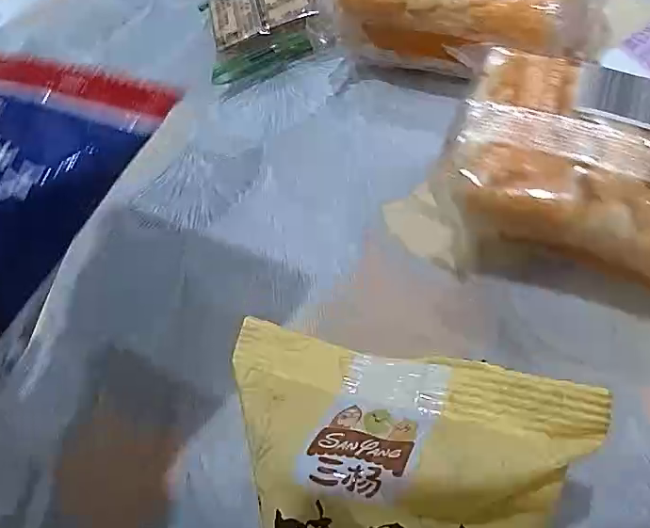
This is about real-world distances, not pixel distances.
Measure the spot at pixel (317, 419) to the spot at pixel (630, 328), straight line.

9.1cm

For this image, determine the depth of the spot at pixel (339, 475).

9.2cm

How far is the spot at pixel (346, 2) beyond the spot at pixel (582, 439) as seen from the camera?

8.9cm

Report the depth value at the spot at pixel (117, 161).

12.4cm

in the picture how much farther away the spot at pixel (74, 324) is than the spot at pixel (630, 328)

7.3cm

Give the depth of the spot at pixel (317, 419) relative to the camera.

10.0cm

